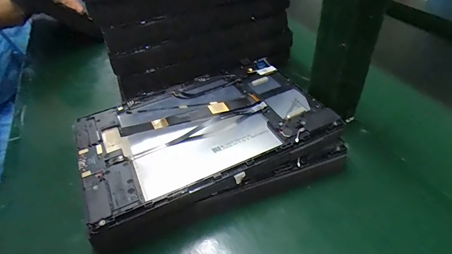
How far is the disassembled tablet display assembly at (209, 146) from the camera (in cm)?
30.1
